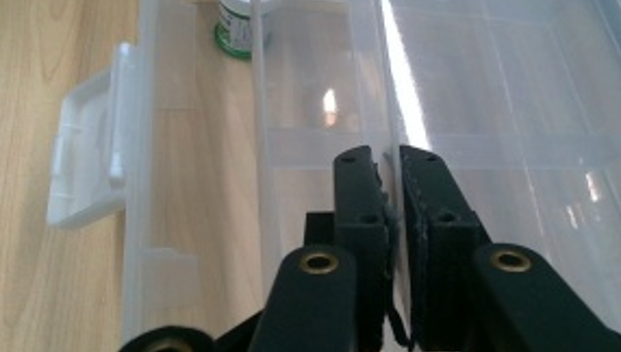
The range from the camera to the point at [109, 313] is 0.247 m.
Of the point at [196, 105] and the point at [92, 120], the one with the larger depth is the point at [196, 105].
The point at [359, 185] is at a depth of 0.095 m.
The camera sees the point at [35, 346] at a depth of 0.235 m.
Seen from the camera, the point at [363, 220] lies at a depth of 0.084 m.
